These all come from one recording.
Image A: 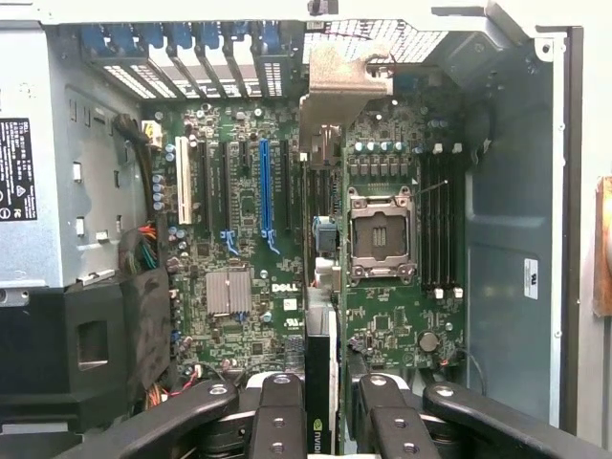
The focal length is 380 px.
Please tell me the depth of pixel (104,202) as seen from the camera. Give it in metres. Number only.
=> 0.300
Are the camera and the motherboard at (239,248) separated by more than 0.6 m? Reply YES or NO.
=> NO
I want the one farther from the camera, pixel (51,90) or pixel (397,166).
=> pixel (397,166)
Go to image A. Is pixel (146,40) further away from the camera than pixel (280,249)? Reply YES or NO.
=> NO
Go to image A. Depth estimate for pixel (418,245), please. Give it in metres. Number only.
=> 0.394
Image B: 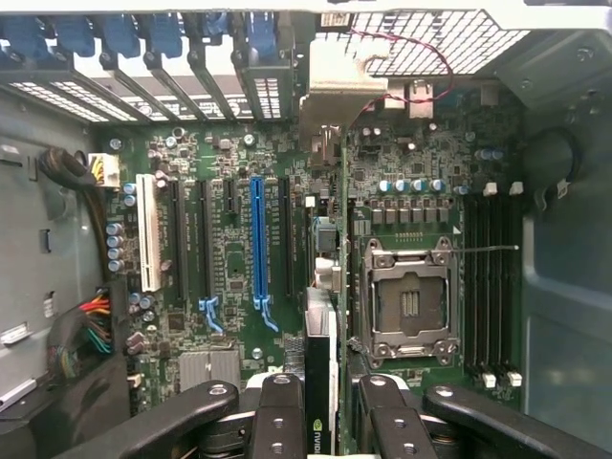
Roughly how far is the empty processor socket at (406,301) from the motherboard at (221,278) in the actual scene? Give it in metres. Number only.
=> 0.145
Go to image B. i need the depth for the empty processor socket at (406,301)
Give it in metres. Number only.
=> 0.294
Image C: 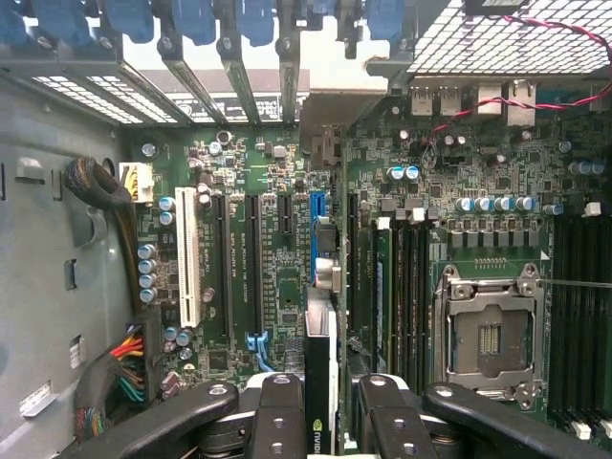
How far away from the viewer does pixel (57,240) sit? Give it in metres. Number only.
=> 0.172
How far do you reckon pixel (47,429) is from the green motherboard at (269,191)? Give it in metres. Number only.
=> 0.163
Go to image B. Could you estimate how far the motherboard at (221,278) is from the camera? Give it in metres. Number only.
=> 0.290
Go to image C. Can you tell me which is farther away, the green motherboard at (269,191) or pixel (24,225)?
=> green motherboard at (269,191)
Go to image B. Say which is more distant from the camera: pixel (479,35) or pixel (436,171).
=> pixel (436,171)
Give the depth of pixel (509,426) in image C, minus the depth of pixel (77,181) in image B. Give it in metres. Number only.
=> -0.143
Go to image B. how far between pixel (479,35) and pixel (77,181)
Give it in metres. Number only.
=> 0.242
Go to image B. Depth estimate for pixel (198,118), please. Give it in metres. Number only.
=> 0.274
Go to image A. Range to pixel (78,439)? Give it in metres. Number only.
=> 0.255
